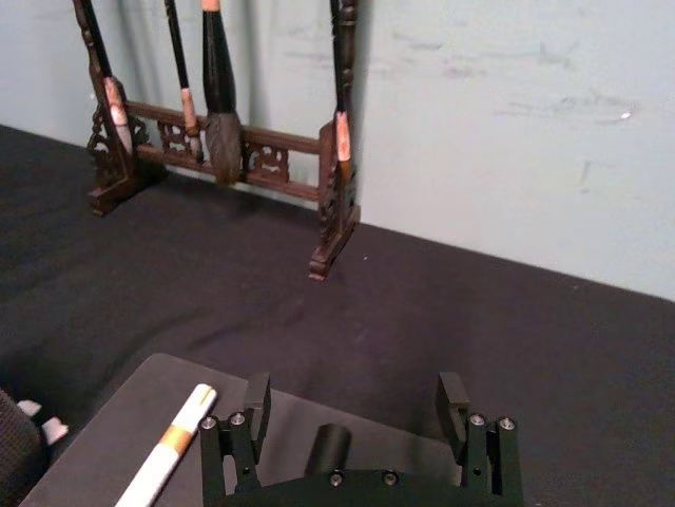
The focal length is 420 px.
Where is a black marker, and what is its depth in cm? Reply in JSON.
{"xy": [330, 449], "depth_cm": 22.9}
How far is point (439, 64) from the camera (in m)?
0.320
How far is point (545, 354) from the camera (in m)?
0.308
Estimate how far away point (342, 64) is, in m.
0.289
